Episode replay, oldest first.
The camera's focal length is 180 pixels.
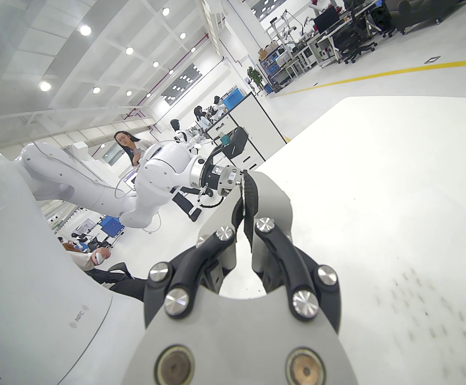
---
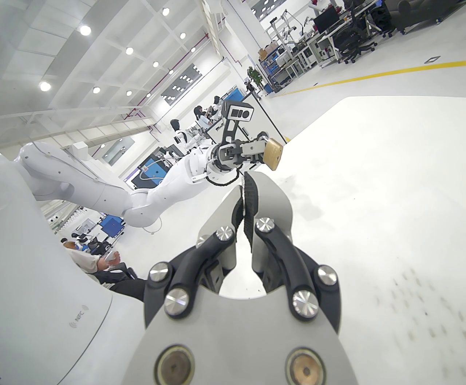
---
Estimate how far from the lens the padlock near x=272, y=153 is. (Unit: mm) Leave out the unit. 312
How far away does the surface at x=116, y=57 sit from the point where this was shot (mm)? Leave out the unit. 4013
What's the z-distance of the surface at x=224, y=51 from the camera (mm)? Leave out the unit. 5864
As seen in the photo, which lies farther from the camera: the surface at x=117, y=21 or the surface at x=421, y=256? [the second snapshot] surface at x=117, y=21
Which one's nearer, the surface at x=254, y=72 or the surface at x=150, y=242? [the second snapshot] surface at x=150, y=242
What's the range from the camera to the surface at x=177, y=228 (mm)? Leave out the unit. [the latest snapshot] 2893
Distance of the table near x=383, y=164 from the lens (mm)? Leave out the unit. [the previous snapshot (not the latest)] 299
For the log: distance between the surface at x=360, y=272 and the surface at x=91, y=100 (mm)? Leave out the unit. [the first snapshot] 6633
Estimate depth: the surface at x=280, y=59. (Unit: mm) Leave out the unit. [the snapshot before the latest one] 5404
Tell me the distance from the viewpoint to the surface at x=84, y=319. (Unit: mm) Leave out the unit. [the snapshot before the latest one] 272
